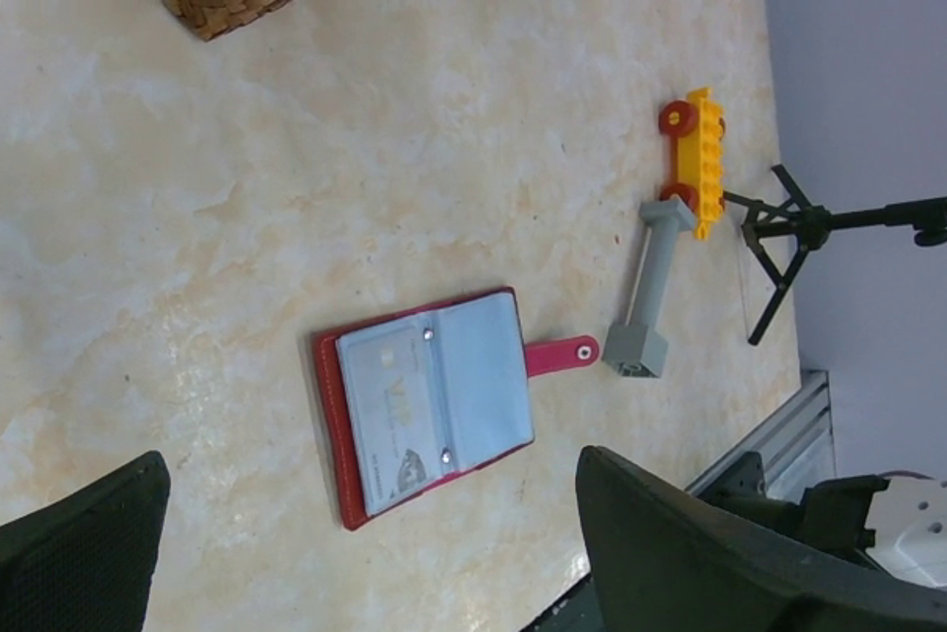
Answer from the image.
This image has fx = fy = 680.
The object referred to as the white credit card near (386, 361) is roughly 9.0 cm long.
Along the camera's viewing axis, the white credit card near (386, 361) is 36.0 cm out.
